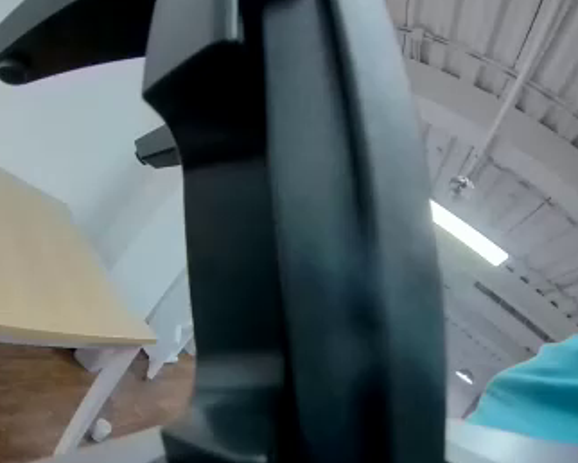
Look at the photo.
The spot at (485,320) is how far from the camera?
The depth is 358 cm.
How far into the scene is the spot at (85,212), counting from the camera?
I'd estimate 125 cm.
When you look at this picture and think about how far things are from the camera, which would you say is nearer, the spot at (469,94) or the spot at (499,289)?
The spot at (469,94) is nearer the lens.
Find which of the spot at (65,399) and the spot at (471,377) lies farther from the camera.
Probably the spot at (471,377).
Give me the depth of the spot at (455,205).
252 cm from the camera.
